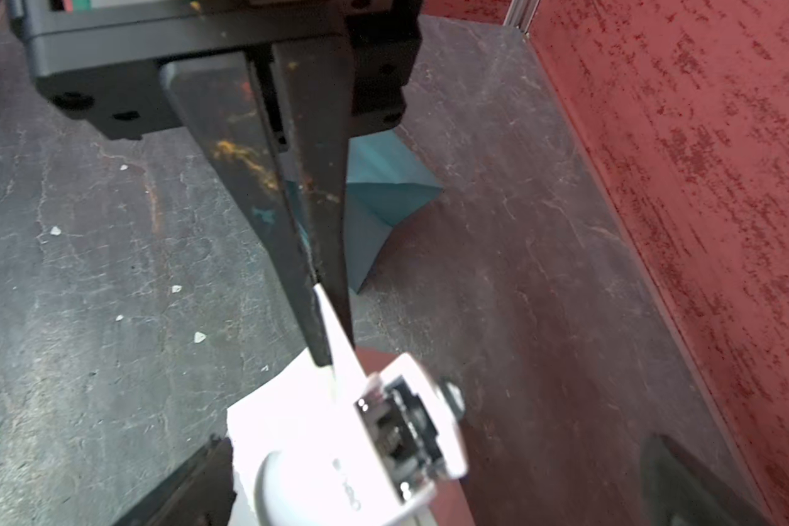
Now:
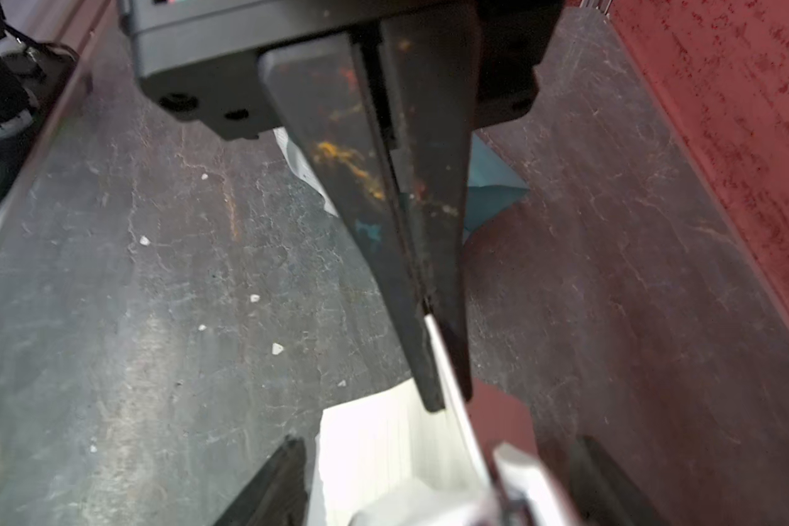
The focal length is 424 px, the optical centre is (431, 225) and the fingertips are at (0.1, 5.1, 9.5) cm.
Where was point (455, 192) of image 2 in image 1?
[337, 183]
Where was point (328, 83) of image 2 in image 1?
[226, 92]
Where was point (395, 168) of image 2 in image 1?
[285, 164]
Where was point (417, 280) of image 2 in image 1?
[305, 255]
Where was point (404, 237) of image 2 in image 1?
[295, 220]
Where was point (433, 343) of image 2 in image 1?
[322, 308]
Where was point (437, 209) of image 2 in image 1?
[322, 197]
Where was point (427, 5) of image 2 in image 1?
[309, 35]
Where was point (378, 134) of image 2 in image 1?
[271, 136]
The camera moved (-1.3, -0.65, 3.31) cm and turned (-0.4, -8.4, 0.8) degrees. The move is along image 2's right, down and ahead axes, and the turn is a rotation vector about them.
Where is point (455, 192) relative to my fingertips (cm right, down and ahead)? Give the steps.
Same point in image 1: (337, 183)
Lens distortion: small
Corrected for the turn = (337, 183) rotated by (0.4, 8.4, -0.8) degrees = (400, 182)
Shift in x = 400 − 455 = -55 px
Pixels from centre = 400 − 431 = -31 px
Depth = (focal length × move right − pixels from centre × move ahead) ÷ shift = (424 × (-1.3) − (-31) × 3.31) ÷ (-55) = (-551.2 − (-102.61)) ÷ (-55) = -448.59 ÷ (-55) = 8.2 cm
Right of the camera = (x − centre x) × depth ÷ focal length = (455 − 431) × 8.2 ÷ 424 = 0.5 cm
Down from the camera = (y − centre y) × depth ÷ focal length = (192 − 225) × 8.2 ÷ 424 = -0.6 cm
Offset = (right, down, depth) − fingertips = (0.5, -0.6, 8.2) − (0.1, 5.1, 9.5) = (0.4, -5.7, -1.3) cm
Between the fingers? no
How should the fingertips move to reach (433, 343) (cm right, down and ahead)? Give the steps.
Same point in image 1: (322, 308)
Lens distortion: small
Corrected for the turn = (322, 308) rotated by (0.4, 8.4, -0.8) degrees = (388, 304)
Shift in x = 388 − 433 = -45 px
Pixels from centre = 388 − 431 = -43 px
Depth = (focal length × move right − pixels from centre × move ahead) ÷ shift = (424 × (-1.3) − (-43) × 3.31) ÷ (-45) = (-551.2 − (-142.33)) ÷ (-45) = -408.87 ÷ (-45) = 9.1 cm
Right of the camera = (x − centre x) × depth ÷ focal length = (433 − 431) × 9.1 ÷ 424 = 0.0 cm
Down from the camera = (y − centre y) × depth ÷ focal length = (343 − 225) × 9.1 ÷ 424 = 2.5 cm
Offset = (right, down, depth) − fingertips = (0.0, 2.5, 9.1) − (0.1, 5.1, 9.5) = (-0.1, -2.6, -0.4) cm
Between the fingers? no
